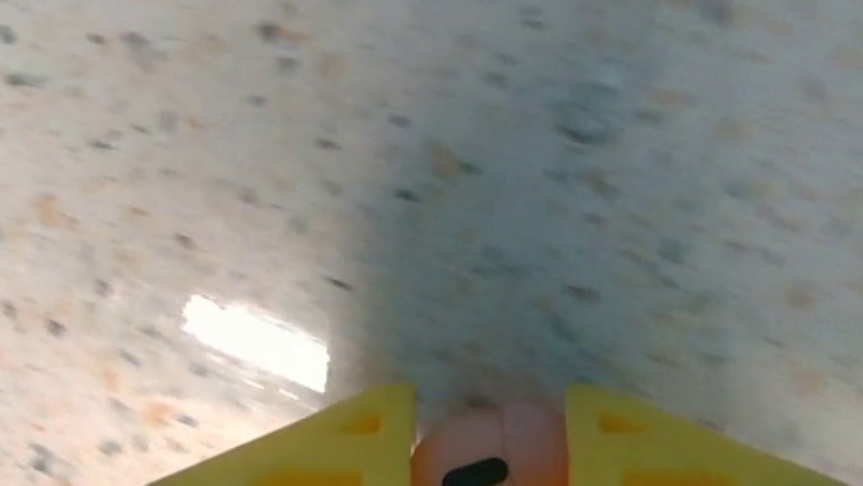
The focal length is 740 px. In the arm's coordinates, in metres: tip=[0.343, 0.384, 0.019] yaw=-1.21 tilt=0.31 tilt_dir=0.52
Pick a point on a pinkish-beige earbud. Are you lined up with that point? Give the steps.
Pinkish-beige earbud: pixel (488, 473)
Where the gripper would land: (490, 424)
Gap right in the image: about 0.000 m
Gap up in the image: about -0.002 m
Image right, in the arm's axes = (cos(yaw), sin(yaw)) = (cos(-1.21), sin(-1.21)) = (0.353, -0.936)
Image up, in the arm's axes = (-sin(yaw), cos(yaw)) = (0.936, 0.353)
Move = gap right * image right + gap up * image up = 0.000 * (0.353, -0.936) + (-0.002) * (0.936, 0.353) = (-0.002, -0.001) m
New position = tip + move = (0.343, 0.384) + (-0.002, -0.001) = (0.341, 0.383) m
Length of the move = sqrt((-0.002)^2 + (-0.001)^2) = 0.002 m
Lined up (within 0.02 m)? 0.002 < 0.02, so yes
